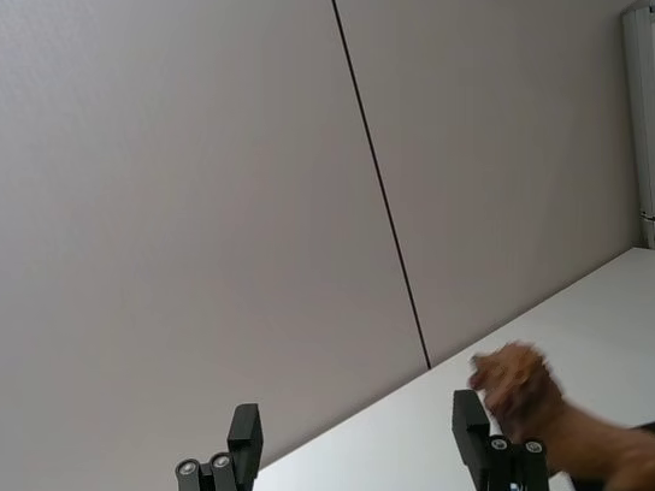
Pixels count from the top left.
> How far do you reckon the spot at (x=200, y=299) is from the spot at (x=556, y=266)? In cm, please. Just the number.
50.5
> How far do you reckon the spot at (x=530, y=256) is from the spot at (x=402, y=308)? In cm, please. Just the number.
21.6
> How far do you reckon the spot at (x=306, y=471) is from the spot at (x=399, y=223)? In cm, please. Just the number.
29.1
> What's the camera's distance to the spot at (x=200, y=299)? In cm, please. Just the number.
47.1
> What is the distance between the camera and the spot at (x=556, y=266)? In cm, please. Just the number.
68.1
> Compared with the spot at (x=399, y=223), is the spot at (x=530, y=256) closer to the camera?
no
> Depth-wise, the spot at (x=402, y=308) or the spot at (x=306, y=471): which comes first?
spot at (x=306, y=471)
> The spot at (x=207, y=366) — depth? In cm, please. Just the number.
48.3
